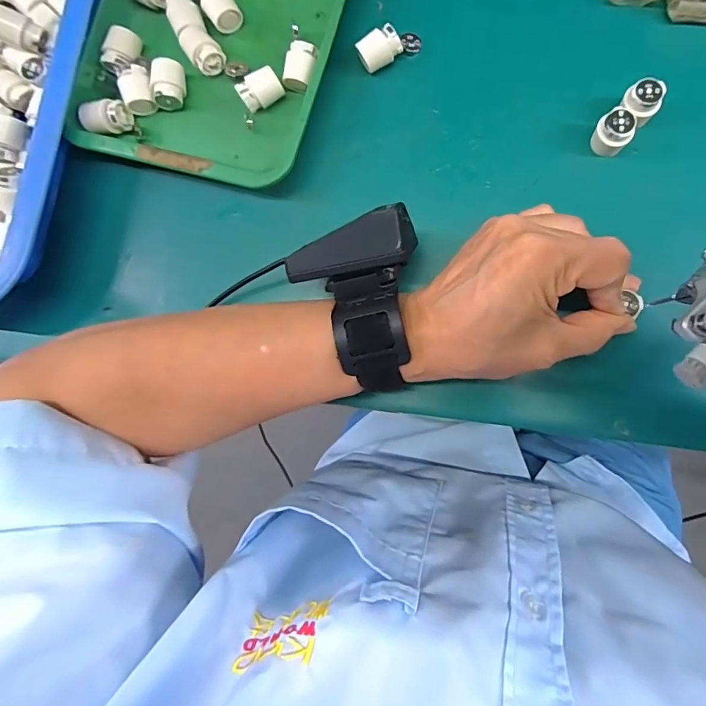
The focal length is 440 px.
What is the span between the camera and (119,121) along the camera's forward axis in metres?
0.301

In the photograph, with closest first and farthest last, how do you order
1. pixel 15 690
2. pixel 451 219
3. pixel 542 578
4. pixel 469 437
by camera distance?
pixel 15 690, pixel 542 578, pixel 451 219, pixel 469 437

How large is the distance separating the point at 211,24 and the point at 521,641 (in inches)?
15.77

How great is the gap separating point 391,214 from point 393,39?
14.0cm

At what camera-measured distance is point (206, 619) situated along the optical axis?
7.96 inches

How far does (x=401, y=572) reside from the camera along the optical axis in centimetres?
23.2

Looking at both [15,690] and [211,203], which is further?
[211,203]

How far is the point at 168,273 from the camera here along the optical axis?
313mm

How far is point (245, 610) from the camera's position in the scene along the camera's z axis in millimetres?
224

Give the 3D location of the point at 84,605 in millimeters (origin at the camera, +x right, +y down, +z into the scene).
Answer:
(-89, 84, 180)

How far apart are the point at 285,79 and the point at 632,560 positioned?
365mm

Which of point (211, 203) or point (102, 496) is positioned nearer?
point (102, 496)

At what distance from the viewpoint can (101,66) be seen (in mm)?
303

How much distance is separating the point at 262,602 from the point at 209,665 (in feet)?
0.120

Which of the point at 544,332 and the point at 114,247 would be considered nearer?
the point at 544,332

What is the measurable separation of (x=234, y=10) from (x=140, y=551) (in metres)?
0.320

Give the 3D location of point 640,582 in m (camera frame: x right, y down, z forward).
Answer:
(0.159, 0.124, 0.241)

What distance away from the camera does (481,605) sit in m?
0.212

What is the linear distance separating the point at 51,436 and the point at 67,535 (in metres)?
0.041

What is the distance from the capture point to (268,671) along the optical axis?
0.620 feet

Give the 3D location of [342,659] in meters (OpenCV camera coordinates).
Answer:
(-0.001, 0.117, 0.194)

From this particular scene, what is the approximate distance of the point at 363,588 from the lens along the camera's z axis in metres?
0.220

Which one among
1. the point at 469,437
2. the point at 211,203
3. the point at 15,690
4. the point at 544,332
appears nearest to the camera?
the point at 15,690
